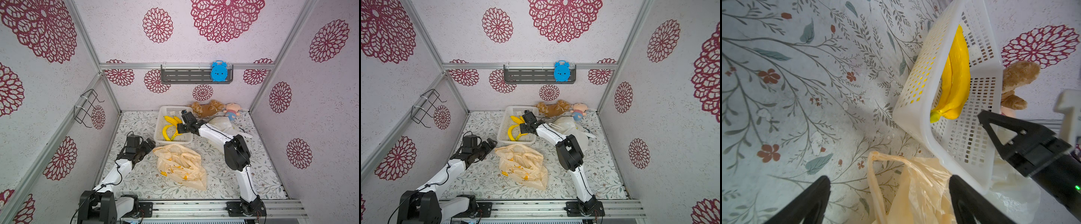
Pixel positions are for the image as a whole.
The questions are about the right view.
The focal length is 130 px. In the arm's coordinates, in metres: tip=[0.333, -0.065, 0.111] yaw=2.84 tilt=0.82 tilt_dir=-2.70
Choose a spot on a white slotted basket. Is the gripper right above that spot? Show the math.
White slotted basket: pixel (916, 93)
Going straight down, the gripper lands at: (846, 152)
Offset right in the picture ≈ 0.070 m
Offset up in the picture ≈ 0.076 m
Picture right, in the arm's axes = (cos(yaw), sin(yaw)) = (cos(2.84), sin(2.84)) = (-0.955, 0.297)
Picture up, in the arm's axes = (-sin(yaw), cos(yaw)) = (-0.297, -0.955)
Move = offset right * picture right + offset up * picture up = 0.070 * (-0.955, 0.297) + 0.076 * (-0.297, -0.955) = (-0.089, -0.052) m
New position = tip + move = (0.333, -0.065) + (-0.089, -0.052) = (0.244, -0.117) m
Distance to move = sqrt((-0.089)^2 + (-0.052)^2) = 0.103 m
Lined up (within 0.02 m)? 0.103 >= 0.02, so no
